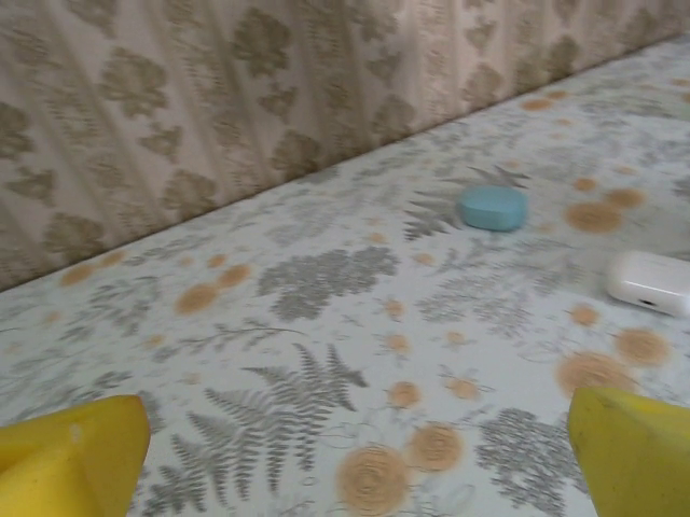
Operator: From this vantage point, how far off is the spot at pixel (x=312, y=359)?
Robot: Its depth is about 31.3 cm.
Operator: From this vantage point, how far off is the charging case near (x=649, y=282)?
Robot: Its depth is about 28.1 cm.
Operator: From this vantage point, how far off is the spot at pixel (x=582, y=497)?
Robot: Its depth is about 20.9 cm.
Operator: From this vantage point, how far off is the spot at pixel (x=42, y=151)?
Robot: Its depth is about 43.9 cm.
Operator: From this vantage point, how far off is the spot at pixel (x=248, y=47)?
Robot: Its depth is about 45.9 cm.
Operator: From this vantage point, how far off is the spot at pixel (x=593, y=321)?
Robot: Its depth is about 28.7 cm.
